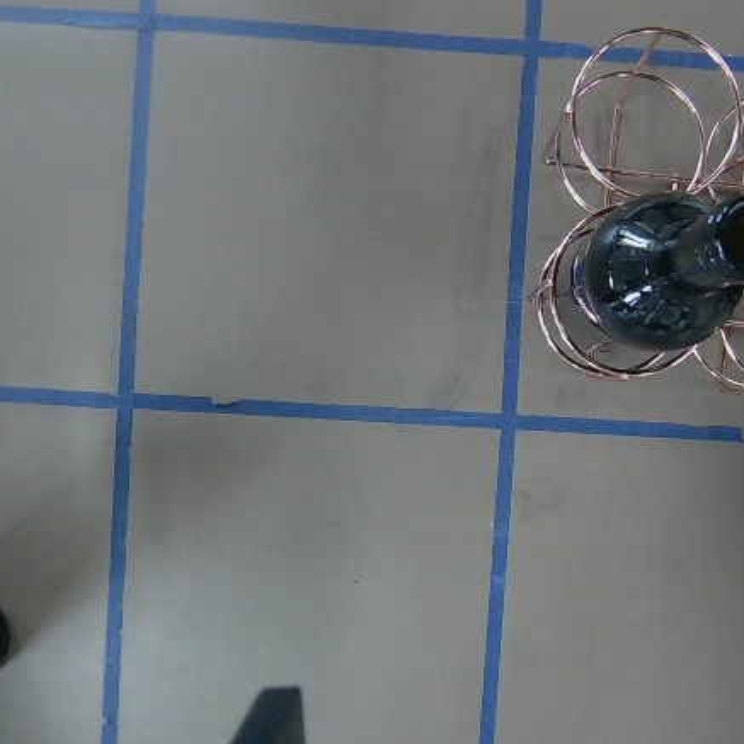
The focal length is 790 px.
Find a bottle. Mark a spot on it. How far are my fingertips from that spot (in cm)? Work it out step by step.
Where the fingertips would meet: at (538, 693), depth ≈ 16.0 cm
Bottle: at (664, 268), depth ≈ 32.2 cm
Forward = object depth - fingertip depth = 32.2 - 16.0 = 16.2 cm
Right of the fingertips ≈ 6.3 cm
Down from the fingertips ≈ -11.5 cm
Straight-line distance = √(forward² + right² + down²) = √(16.2² + 6.3² + (-11.5)²) = 20.8 cm
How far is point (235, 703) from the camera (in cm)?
51.4
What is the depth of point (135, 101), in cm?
49.3
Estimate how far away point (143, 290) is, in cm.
49.9
